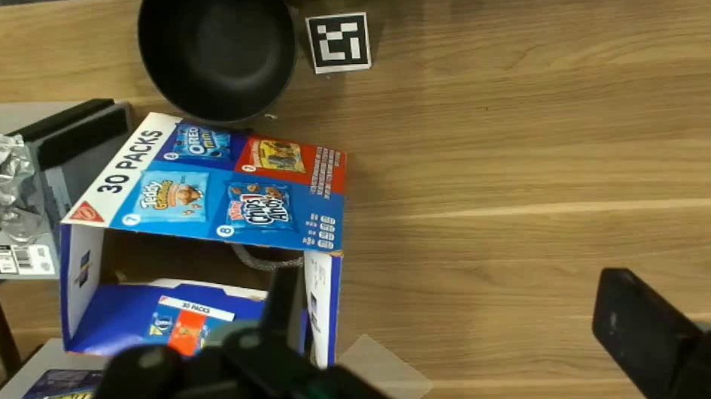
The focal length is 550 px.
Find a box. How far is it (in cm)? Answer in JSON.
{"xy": [202, 189], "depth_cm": 50.4}
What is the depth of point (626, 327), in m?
0.144
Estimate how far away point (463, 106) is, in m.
0.641
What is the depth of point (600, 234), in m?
0.692
